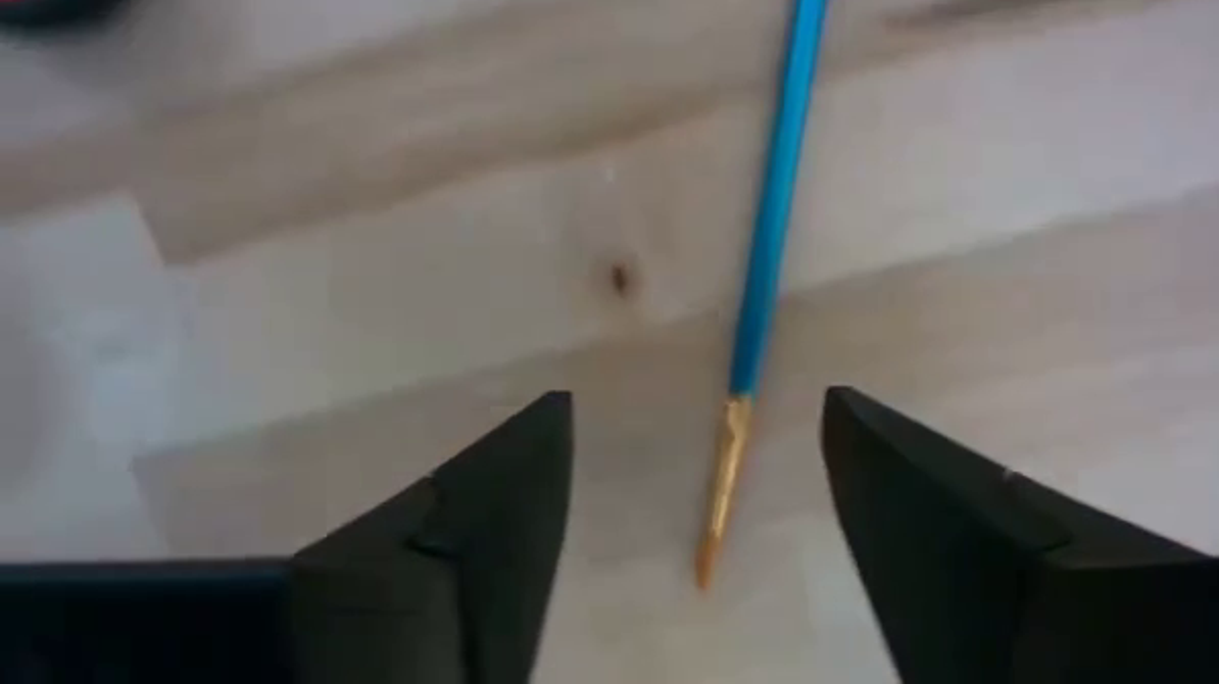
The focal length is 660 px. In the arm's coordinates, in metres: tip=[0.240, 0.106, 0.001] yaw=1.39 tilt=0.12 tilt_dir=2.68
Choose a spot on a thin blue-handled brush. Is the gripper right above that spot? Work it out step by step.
Thin blue-handled brush: at (770, 256)
Where the gripper would land: (704, 390)
Error right in the image ≈ 0.011 m
Error up in the image ≈ 0.025 m
Image right, in the arm's axes = (cos(yaw), sin(yaw)) = (cos(1.39), sin(1.39)) = (0.180, 0.984)
Image up, in the arm's axes = (-sin(yaw), cos(yaw)) = (-0.984, 0.180)
Move = error right * image right + error up * image up = 0.011 * (0.180, 0.984) + 0.025 * (-0.984, 0.180) = (-0.023, 0.015) m
Target = tip + move = (0.240, 0.106) + (-0.023, 0.015) = (0.217, 0.121) m
Length of the move = sqrt((-0.023)^2 + 0.015^2) = 0.027 m
Lined up (within 0.02 m)? 0.027 >= 0.02, so no
